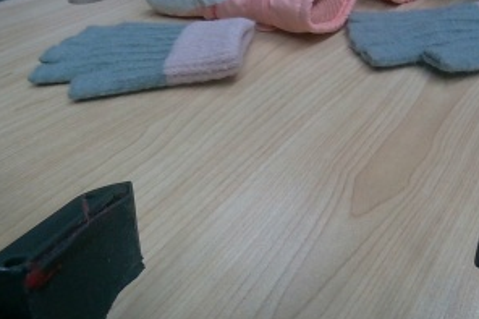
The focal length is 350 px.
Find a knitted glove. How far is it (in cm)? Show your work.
Position in the image: (128, 57)
Edges: (33, 71), (249, 39)
Apparent size = √((249 - 33)² + (71 - 39)²) = 218 px
Physical size ≈ 16.0 cm
Depth = focal length × physical size / apparent size = 350 × 16.0 / 218 = 25.7 cm
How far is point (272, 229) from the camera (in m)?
0.152
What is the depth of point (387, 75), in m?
0.238
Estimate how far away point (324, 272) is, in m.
0.136
